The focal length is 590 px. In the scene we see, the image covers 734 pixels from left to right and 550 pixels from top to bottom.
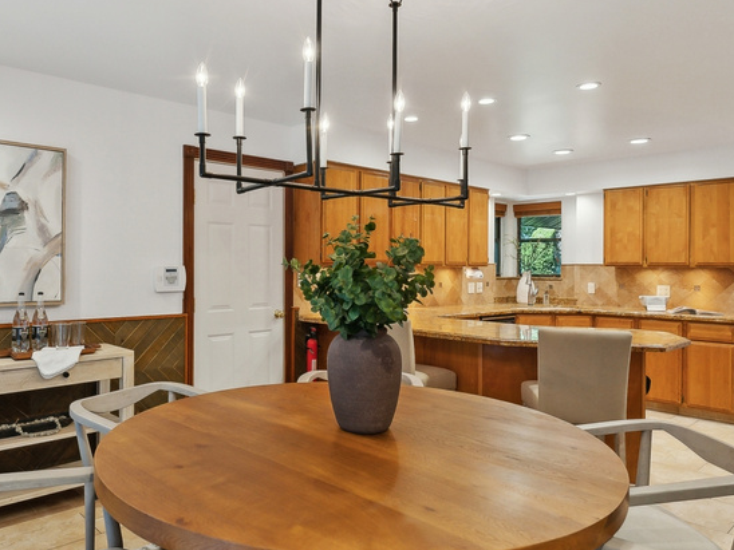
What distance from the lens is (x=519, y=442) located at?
1.65 meters

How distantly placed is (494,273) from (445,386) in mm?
3616

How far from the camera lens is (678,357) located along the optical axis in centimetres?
568

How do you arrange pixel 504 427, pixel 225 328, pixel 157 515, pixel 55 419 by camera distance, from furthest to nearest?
pixel 225 328, pixel 55 419, pixel 504 427, pixel 157 515

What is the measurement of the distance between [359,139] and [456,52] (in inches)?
75.5

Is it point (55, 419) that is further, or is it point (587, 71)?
point (587, 71)

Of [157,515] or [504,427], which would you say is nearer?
[157,515]

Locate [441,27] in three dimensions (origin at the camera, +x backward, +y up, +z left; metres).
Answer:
(-2.79, 1.14, -0.32)

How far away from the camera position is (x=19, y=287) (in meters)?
3.13

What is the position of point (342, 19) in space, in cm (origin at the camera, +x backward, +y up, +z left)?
(-265, 114, 13)

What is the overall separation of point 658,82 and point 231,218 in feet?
9.42

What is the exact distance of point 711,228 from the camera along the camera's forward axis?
582cm

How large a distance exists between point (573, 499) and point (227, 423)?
97 cm

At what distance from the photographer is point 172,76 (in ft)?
11.0

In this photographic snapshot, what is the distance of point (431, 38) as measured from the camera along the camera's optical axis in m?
2.92

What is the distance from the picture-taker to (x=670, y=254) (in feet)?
20.0

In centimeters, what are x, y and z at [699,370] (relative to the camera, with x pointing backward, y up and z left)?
(-556, -84, -287)

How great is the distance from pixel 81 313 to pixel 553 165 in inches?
212

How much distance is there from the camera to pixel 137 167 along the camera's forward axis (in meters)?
3.70

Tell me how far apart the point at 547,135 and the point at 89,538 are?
15.3 ft

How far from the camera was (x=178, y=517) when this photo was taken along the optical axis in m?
1.07

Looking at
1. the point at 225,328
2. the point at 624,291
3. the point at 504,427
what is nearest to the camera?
the point at 504,427

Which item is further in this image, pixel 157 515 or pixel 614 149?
pixel 614 149
